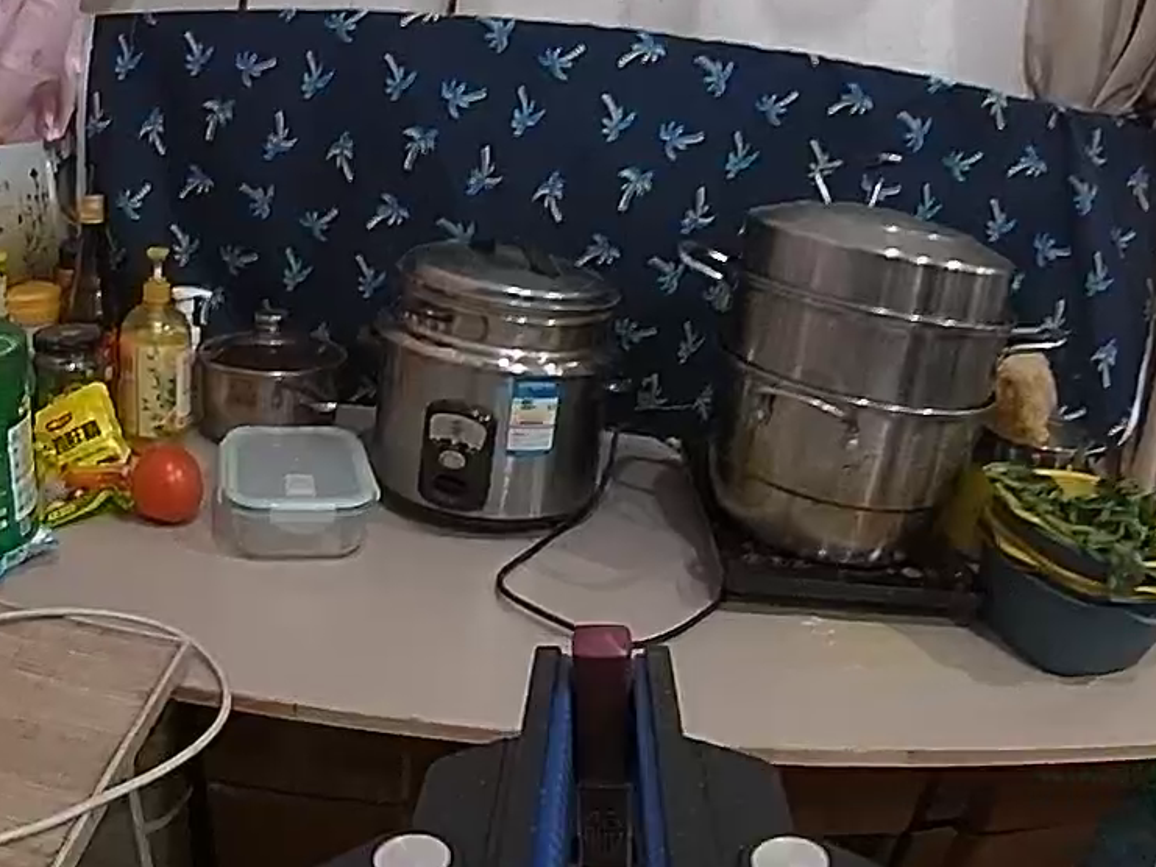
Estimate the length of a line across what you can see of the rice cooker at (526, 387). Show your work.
Physical span ≈ 23.0 cm
Opposite edges: (380, 371), (607, 397)
Span in pixels = √((607 − 380)² + (397 − 371)²) = 228 px
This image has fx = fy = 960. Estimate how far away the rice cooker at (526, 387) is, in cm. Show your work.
Distance = focal length × physical span ÷ span in pixels = 960 × 23.0 ÷ 228 = 96.8 cm
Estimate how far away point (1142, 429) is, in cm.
113.5
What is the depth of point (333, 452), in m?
0.95
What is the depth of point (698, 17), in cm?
118.7
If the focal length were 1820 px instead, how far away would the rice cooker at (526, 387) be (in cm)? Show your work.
Distance = focal length × physical span ÷ span in pixels = 1820 × 23.0 ÷ 228 = 183.6 cm
